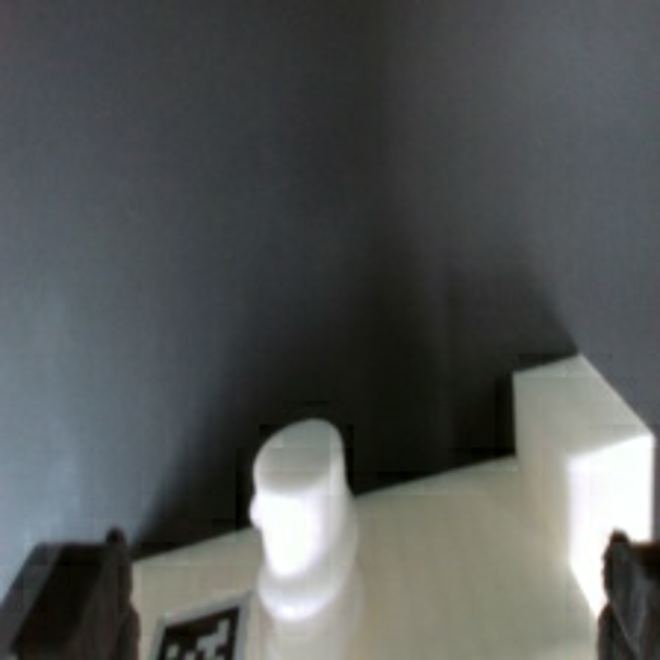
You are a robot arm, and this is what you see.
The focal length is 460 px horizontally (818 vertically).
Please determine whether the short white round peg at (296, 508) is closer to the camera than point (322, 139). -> yes
